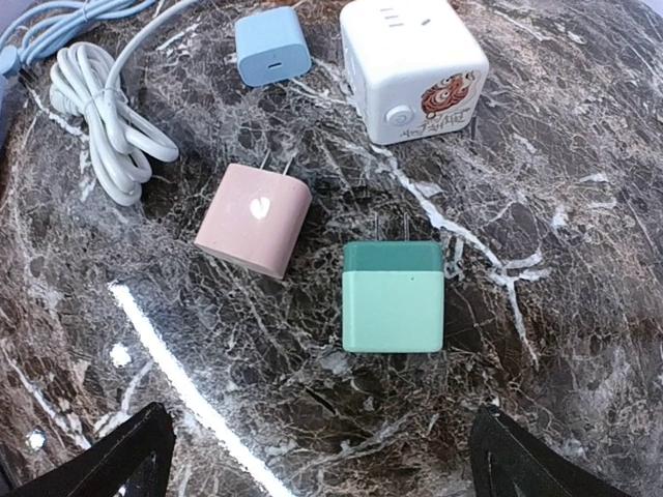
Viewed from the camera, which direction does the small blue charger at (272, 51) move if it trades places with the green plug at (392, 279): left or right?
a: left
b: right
b
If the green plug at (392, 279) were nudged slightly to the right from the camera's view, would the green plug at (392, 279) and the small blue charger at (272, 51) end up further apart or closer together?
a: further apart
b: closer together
a
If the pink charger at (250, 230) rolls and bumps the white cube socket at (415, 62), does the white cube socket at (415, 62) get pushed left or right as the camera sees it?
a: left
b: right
b
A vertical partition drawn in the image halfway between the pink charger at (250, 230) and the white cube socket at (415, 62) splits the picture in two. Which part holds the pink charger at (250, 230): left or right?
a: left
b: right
a
